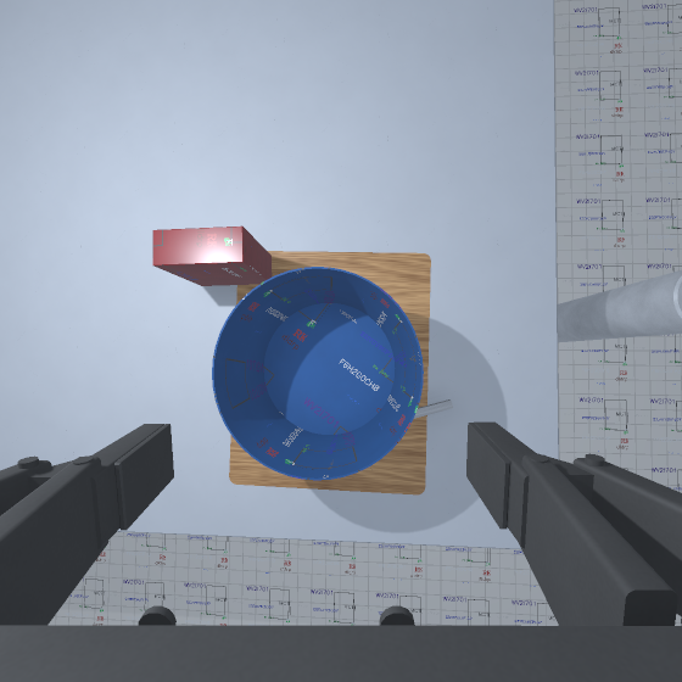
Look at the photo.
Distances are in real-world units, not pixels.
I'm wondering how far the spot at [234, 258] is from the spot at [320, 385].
21.6 centimeters
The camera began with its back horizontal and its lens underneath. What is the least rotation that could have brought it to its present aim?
5°
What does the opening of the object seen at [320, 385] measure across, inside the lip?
22.8 centimeters
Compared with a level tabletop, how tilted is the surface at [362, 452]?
82°
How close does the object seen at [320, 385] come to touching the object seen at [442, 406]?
2.3 centimeters
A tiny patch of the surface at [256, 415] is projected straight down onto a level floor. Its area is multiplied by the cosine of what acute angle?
81°
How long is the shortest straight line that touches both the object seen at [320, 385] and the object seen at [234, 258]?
3.5 centimeters
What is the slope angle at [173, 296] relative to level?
0°
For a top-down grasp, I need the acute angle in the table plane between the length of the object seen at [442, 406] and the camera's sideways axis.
16°
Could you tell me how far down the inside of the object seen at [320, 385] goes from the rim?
13.6 centimeters
